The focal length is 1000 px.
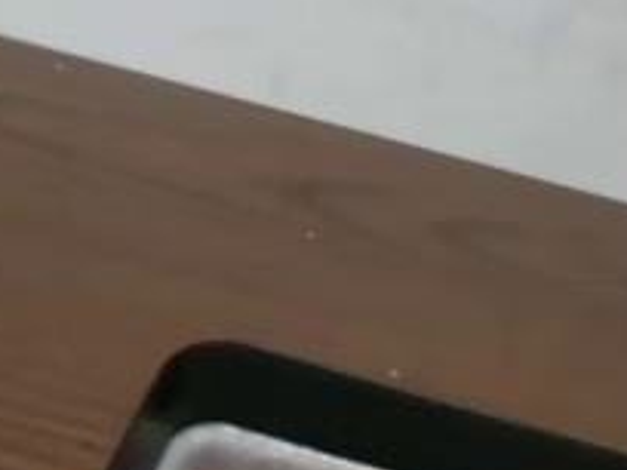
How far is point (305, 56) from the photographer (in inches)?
22.88

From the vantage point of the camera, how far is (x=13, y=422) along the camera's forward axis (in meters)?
0.336

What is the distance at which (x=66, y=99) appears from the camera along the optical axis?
21.83 inches

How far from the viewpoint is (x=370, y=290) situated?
1.489 ft

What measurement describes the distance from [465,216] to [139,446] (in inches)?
10.81

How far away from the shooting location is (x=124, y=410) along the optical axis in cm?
35.3

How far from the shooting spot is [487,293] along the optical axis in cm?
47.5

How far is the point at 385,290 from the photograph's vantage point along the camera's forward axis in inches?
18.01

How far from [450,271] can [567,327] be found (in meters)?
0.062

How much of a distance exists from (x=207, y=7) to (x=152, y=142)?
91 millimetres

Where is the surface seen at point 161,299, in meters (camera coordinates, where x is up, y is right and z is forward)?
(-0.027, -0.061, 0.415)

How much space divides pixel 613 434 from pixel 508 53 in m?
0.251

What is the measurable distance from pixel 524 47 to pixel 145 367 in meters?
0.307

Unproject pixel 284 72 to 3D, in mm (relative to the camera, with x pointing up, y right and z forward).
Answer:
(94, -16, 588)

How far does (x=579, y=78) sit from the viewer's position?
57.3 centimetres

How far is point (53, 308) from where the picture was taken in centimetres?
39.3

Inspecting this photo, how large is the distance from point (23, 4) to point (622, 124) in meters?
0.352

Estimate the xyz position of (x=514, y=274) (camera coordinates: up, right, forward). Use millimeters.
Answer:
(-21, 102, 500)
